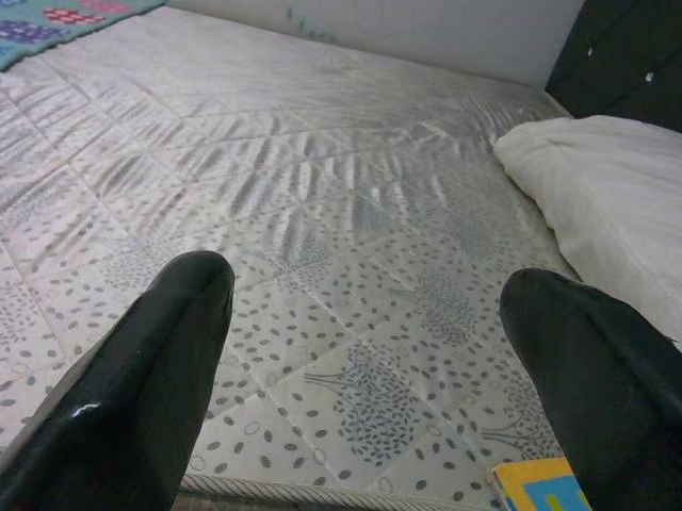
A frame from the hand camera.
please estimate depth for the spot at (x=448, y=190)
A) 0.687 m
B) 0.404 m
A
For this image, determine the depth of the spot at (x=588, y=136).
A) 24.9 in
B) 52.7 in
A
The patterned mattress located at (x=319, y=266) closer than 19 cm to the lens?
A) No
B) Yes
A
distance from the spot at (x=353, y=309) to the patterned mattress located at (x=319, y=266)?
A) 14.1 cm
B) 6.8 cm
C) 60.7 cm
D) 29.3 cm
B
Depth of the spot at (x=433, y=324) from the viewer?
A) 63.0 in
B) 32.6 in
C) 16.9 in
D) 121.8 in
C
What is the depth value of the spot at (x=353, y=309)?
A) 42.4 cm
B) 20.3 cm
A
